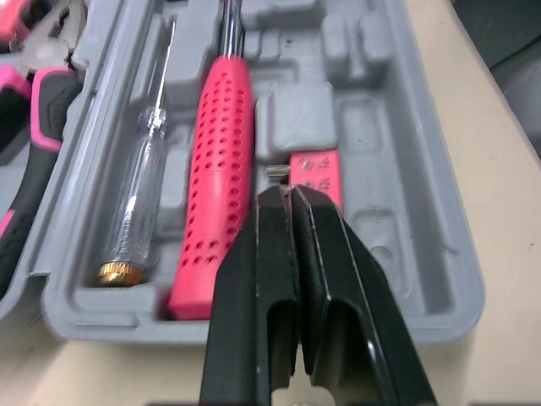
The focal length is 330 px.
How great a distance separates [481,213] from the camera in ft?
0.391

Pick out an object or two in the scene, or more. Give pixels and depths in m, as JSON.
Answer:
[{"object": "tool case", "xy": [423, 279], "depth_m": 0.098}]

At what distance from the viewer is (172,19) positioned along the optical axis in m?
0.154

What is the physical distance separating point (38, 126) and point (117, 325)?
0.283 feet

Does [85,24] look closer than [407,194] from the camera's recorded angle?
No

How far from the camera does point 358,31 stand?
0.137 m

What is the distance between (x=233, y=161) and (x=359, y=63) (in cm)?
6.7

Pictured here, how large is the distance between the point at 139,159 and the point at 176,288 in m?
0.053

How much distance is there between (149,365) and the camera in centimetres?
10.7

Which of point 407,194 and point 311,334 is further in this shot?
point 407,194

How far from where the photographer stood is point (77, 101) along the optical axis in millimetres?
128

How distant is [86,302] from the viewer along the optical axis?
0.295 feet

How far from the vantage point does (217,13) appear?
14.6 centimetres

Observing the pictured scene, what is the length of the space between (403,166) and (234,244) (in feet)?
0.221

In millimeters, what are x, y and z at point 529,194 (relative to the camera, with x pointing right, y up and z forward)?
(97, 4, 123)

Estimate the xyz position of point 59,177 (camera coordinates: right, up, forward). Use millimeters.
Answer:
(-71, 9, 109)

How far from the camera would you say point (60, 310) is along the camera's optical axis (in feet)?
0.285

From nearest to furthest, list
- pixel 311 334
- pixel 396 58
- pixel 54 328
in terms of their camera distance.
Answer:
1. pixel 311 334
2. pixel 54 328
3. pixel 396 58
